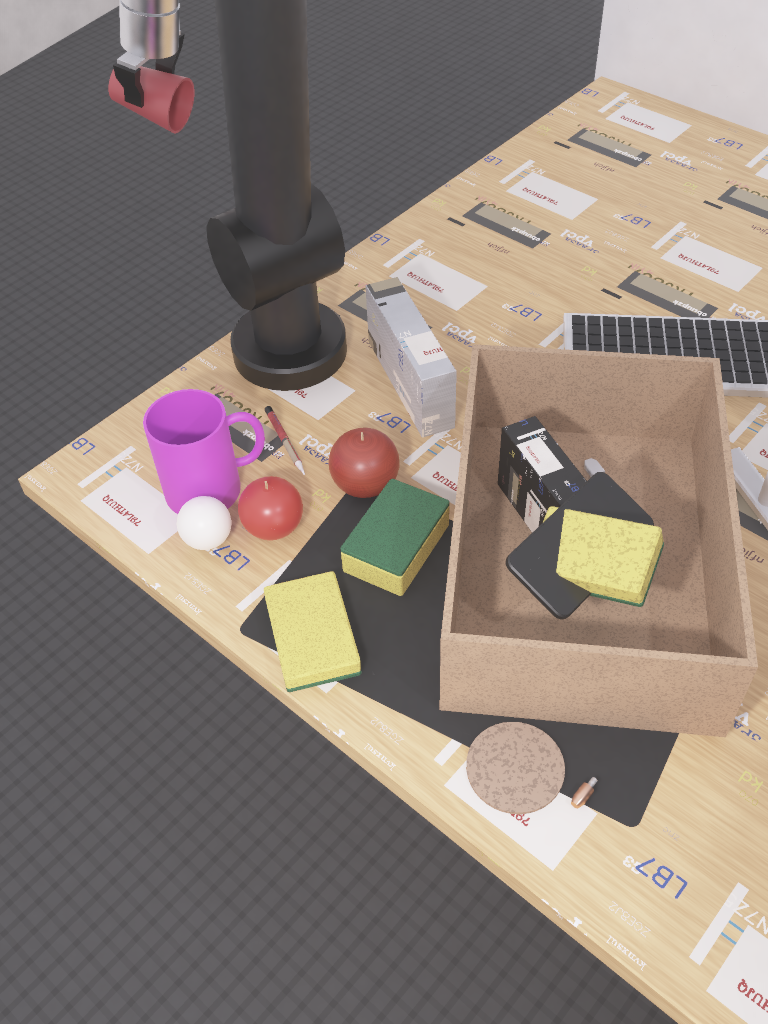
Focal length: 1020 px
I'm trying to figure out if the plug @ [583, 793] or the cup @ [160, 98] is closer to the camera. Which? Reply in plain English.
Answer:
The plug is nearer the lens.
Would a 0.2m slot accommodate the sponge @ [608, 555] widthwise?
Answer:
yes
